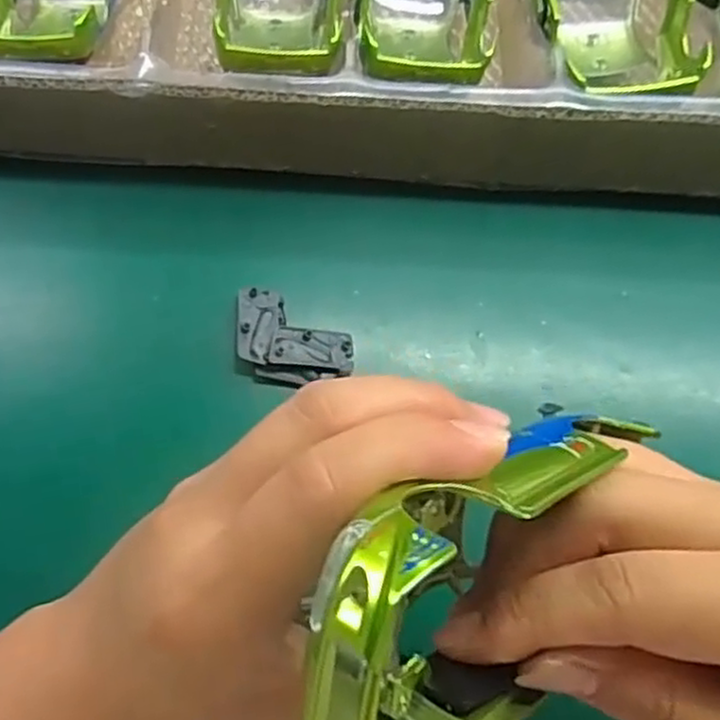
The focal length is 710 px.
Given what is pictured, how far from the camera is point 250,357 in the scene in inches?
10.88

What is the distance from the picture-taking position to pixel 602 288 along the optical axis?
0.316 m

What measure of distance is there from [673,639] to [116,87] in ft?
0.791

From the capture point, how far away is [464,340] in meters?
0.300

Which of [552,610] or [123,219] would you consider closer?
[552,610]

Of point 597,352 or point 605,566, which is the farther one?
point 597,352

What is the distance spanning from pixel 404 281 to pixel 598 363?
0.271ft

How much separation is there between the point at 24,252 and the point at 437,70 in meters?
0.189

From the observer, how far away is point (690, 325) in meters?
0.321

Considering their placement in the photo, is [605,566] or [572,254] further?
[572,254]

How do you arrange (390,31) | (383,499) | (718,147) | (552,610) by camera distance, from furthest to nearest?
(390,31), (718,147), (552,610), (383,499)

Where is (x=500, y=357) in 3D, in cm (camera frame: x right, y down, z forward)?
(5.3, -0.2, 30.0)

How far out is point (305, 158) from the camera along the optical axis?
29.6cm

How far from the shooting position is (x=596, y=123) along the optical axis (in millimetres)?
285

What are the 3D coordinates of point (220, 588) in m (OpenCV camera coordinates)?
(-0.026, 0.041, 0.131)

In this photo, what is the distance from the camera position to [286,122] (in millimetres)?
276

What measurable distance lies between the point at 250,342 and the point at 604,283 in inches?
5.89

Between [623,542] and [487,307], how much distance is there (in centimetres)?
15.7

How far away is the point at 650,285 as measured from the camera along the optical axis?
0.320 m

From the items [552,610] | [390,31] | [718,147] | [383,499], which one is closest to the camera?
[383,499]

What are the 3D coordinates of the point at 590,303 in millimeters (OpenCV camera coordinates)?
(91, -25, 313)

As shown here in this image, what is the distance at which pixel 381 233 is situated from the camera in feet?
1.015

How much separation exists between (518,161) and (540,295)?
5.6 cm
